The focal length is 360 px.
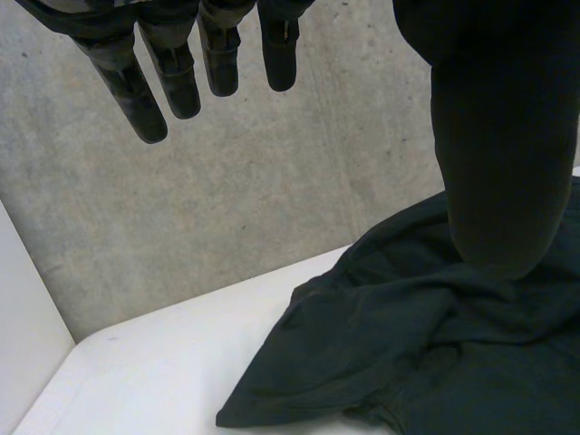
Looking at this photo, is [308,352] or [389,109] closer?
[308,352]

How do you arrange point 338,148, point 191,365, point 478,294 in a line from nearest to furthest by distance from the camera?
point 478,294, point 191,365, point 338,148

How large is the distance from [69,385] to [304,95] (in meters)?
0.60

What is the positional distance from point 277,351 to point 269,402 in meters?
0.05

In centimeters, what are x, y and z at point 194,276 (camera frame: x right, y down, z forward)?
(-18.2, 10.7, 67.2)

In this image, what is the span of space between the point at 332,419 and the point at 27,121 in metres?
0.62

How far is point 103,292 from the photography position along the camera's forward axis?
64.8 centimetres

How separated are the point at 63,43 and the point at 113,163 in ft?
0.64

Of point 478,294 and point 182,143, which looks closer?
point 478,294

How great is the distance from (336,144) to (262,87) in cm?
16.9

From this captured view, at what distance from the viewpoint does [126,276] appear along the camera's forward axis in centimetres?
64.9

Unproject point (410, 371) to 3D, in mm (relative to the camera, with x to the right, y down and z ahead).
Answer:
(109, 137, 321)

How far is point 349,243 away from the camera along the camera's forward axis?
716mm

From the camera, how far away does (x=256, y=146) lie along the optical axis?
0.64 metres

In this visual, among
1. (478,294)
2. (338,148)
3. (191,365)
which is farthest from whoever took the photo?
(338,148)

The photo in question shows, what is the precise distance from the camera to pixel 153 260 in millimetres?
651

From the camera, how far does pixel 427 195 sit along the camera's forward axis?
725 millimetres

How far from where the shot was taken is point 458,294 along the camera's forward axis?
34.1 cm

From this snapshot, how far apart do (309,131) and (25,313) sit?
555 mm

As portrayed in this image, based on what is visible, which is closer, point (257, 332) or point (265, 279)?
point (257, 332)

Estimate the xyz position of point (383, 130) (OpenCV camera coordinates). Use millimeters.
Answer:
(177, -172, 677)

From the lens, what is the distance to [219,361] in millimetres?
481

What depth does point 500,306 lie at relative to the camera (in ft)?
1.07
